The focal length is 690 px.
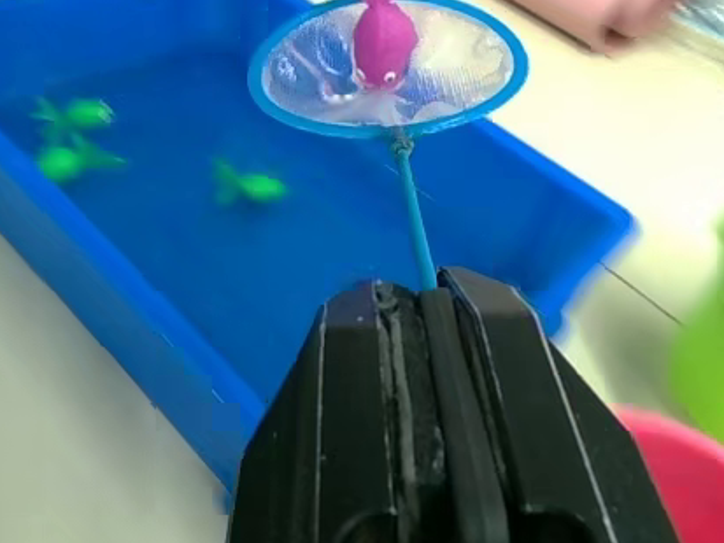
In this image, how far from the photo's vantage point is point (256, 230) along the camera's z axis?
1.070ft

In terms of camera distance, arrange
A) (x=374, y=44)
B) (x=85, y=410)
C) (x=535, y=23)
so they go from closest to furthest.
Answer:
(x=374, y=44), (x=85, y=410), (x=535, y=23)

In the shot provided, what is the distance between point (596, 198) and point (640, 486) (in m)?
0.250

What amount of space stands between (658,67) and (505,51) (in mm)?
400

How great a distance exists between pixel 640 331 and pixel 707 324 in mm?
49

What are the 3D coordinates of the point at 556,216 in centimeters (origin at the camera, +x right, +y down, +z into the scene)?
(8.7, -2.5, 30.5)

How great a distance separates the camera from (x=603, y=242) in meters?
0.278

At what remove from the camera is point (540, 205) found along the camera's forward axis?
1.010 ft

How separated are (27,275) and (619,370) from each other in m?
0.266

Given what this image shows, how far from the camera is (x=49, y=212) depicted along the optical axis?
24.5 centimetres

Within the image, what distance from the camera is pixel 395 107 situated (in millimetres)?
197

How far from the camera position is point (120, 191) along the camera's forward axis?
331mm

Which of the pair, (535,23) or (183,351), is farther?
(535,23)

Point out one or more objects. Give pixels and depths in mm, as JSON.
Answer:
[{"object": "pink fish", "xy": [381, 23], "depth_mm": 193}]

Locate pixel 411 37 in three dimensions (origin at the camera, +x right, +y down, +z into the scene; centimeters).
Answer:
(1.4, -6.8, 19.7)

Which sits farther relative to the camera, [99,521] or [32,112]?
[32,112]

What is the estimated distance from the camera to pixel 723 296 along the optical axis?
265 mm

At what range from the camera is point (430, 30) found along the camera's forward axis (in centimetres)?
20.1
